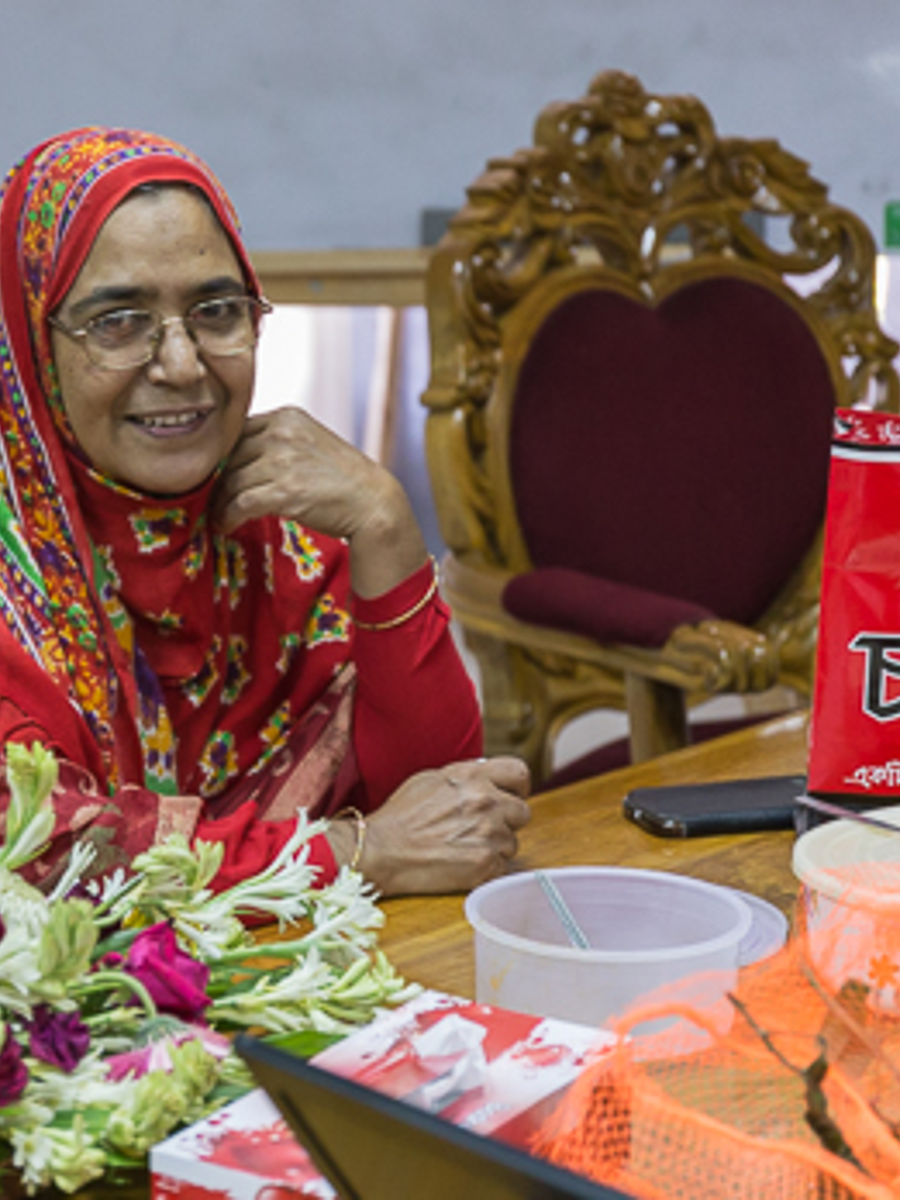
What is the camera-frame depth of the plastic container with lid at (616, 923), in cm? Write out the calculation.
Edge pixels: (466, 919), (751, 919)
Physical span parallel to the image plane ≈ 18.0 cm
Span in the image = 751 − 466 = 285 px
Focal length ≈ 4440 px
Distance = focal length × physical span ÷ span in the image = 4440 × 18.0 ÷ 285 = 280.4 cm
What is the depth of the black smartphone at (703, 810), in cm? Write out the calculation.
Edge pixels: (622, 805), (806, 791)
Physical span parallel to the image plane ≈ 13.9 cm
Span in the image = √((806 − 622)² + (805 − 791)²) = 185 px
Distance = focal length × physical span ÷ span in the image = 4440 × 13.9 ÷ 185 = 333.6 cm
